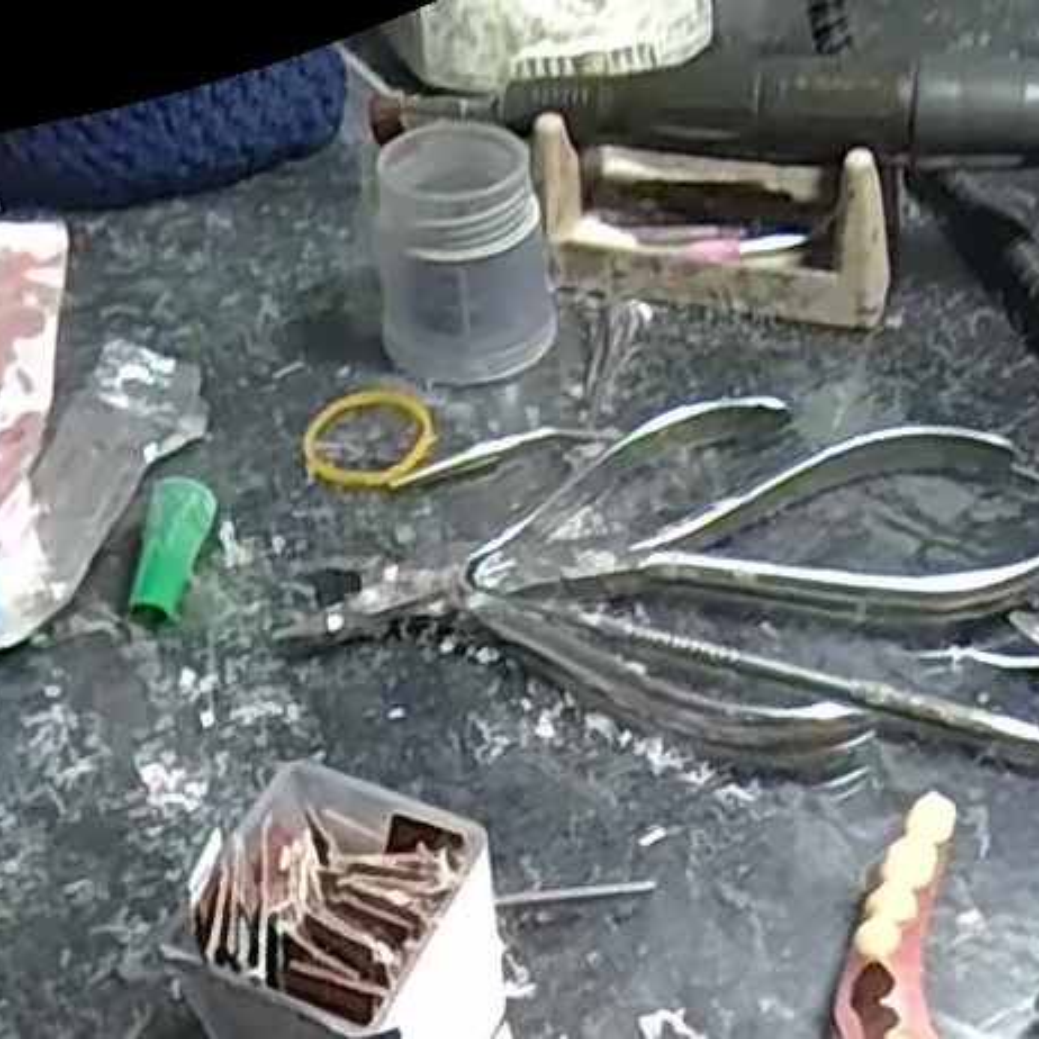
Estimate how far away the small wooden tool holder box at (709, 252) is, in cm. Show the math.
Opposite edges: (539, 202), (890, 241)
Physical size ≈ 9.5 cm
Size in the image = sqrt((890 - 539)^2 + (241 - 202)^2) = 353 px
Focal length ≈ 1410 px
Distance = focal length * physical size / size in the image = 1410 * 9.5 / 353 = 37.9 cm
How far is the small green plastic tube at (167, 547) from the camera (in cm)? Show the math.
Opposite edges: (190, 477), (152, 619)
Physical size ≈ 3.1 cm
Size in the image = sqrt((190 - 152)^2 + (619 - 477)^2) = 147 px
Distance = focal length * physical size / size in the image = 1410 * 3.1 / 147 = 29.7 cm
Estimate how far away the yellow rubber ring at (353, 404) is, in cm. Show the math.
Opposite edges: (301, 438), (436, 438)
Physical size ≈ 3.2 cm
Size in the image = 436 - 301 = 135 px
Distance = focal length * physical size / size in the image = 1410 * 3.2 / 135 = 33.4 cm
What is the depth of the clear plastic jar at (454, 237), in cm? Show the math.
Opposite edges: (451, 120), (474, 385)
Physical size ≈ 6.7 cm
Size in the image = sqrt((474 - 451)^2 + (385 - 120)^2) = 266 px
Distance = focal length * physical size / size in the image = 1410 * 6.7 / 266 = 35.5 cm
